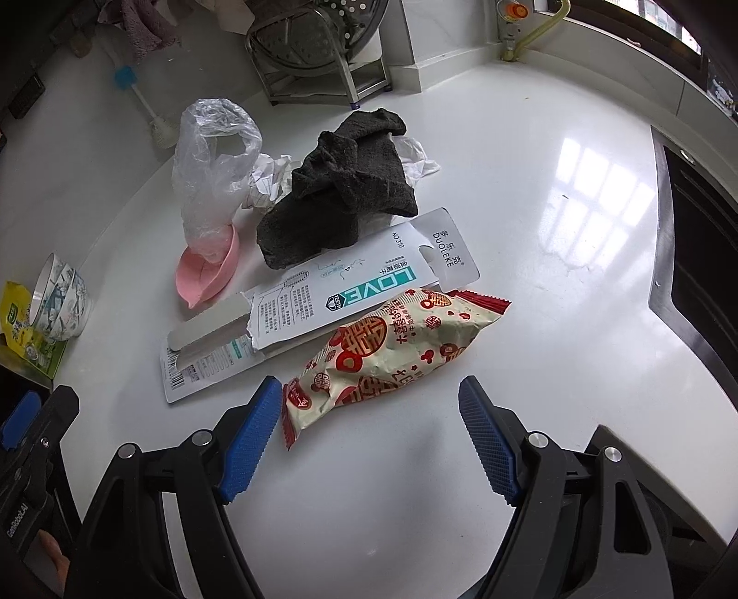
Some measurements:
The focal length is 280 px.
The surface at (539, 99) has a depth from the camera of 25.2 cm.
By my estimate, the surface at (213, 267) is 21.5 cm from the camera.
A string stretched from the surface at (539, 99) to the surface at (331, 181) would measure 35.5 cm.
The camera is separated from the surface at (331, 181) by 14.3 cm.
In camera coordinates, the surface at (155, 347) has a depth of 20.0 cm.
The distance from the camera to the surface at (601, 285) is 14.1 cm.
